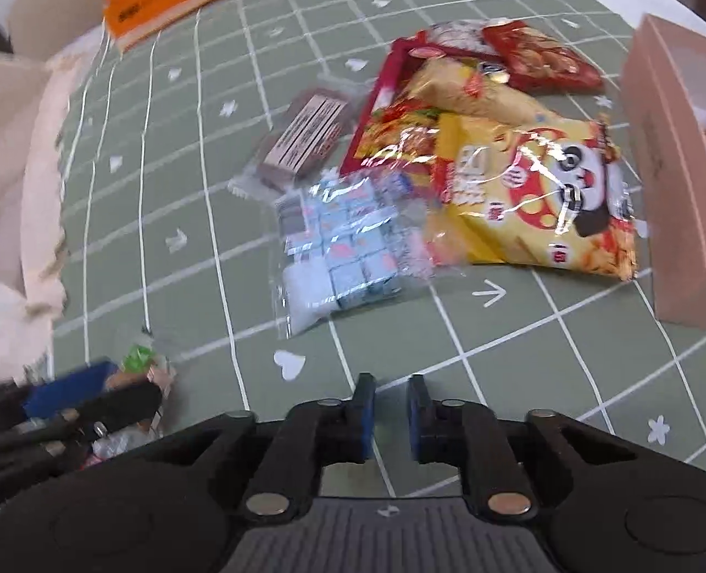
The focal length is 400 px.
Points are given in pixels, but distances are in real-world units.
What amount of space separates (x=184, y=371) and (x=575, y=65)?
1.037 feet

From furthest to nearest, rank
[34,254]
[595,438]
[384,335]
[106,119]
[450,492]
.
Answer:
[106,119], [34,254], [384,335], [450,492], [595,438]

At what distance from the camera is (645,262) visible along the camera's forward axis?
0.582 feet

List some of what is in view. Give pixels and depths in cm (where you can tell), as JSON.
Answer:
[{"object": "pink box", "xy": [674, 180], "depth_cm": 15.3}, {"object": "clear bag", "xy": [345, 251]}, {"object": "panda bag", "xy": [537, 191], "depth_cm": 16.7}]

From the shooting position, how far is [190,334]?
20.1 centimetres

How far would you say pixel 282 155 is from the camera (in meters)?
0.240

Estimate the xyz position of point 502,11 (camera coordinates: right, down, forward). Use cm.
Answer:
(12.8, -24.6, 28.8)

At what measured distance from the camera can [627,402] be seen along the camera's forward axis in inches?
5.98

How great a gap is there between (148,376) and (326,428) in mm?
130

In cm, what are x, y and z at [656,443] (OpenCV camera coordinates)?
(13.8, 7.3, 14.1)

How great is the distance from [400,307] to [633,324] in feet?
0.382

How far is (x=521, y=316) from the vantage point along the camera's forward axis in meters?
0.178

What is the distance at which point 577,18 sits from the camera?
0.275 meters

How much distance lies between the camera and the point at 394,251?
0.187 meters

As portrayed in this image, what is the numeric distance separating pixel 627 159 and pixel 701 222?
0.314 feet

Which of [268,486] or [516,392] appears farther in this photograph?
[516,392]

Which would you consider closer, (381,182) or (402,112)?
(381,182)

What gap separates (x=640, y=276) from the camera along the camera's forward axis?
0.574ft
